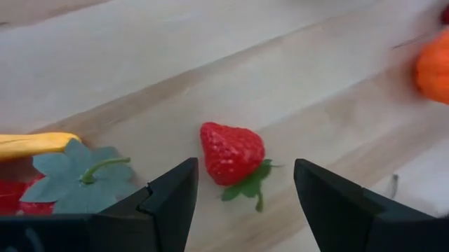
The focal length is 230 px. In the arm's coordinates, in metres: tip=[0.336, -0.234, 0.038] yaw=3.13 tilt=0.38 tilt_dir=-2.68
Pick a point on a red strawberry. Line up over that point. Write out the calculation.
Red strawberry: at (31, 208)
Going straight down, the gripper lands at: (245, 166)
Offset right in the picture ~ -0.091 m
Offset up in the picture ~ -0.010 m
Picture right, in the arm's axes = (cos(yaw), sin(yaw)) = (cos(3.13), sin(3.13)) = (-1.000, 0.012)
Picture up, in the arm's axes = (-sin(yaw), cos(yaw)) = (-0.012, -1.000)
Move = offset right * picture right + offset up * picture up = -0.091 * (-1.000, 0.012) + (-0.010) * (-0.012, -1.000) = (0.091, 0.009) m
New position = tip + move = (0.336, -0.234) + (0.091, 0.009) = (0.427, -0.225) m
Distance to move = sqrt(0.091**2 + 0.009**2) = 0.091 m
Already lined up (within 0.02 m)? 0.091 >= 0.02, so no
